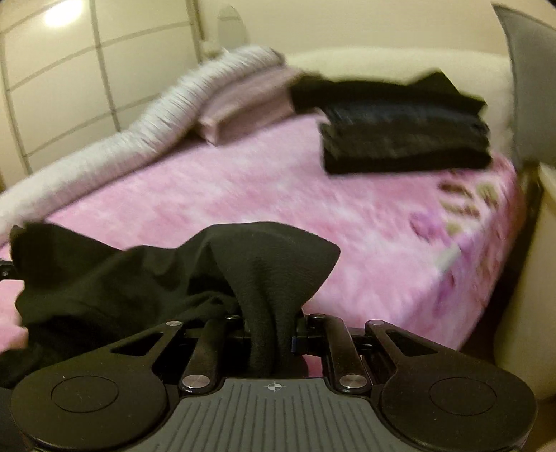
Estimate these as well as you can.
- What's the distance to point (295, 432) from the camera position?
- 4.0cm from the camera.
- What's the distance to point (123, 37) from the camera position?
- 147.1cm from the camera.
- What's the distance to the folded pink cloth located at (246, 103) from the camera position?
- 83.0cm from the camera.
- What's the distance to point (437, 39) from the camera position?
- 59.8cm from the camera.
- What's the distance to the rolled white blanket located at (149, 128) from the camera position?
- 78.6cm from the camera.
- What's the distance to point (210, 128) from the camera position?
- 79.4cm from the camera.
